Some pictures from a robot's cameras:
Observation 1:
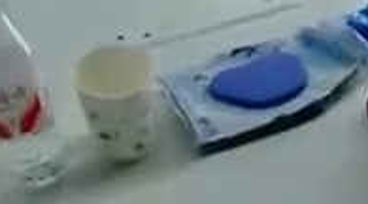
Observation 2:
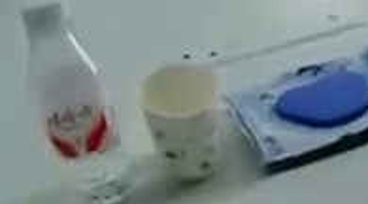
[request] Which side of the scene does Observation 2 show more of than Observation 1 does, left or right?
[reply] left
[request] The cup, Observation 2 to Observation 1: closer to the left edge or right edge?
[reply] left edge
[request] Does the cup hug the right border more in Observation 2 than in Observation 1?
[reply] yes
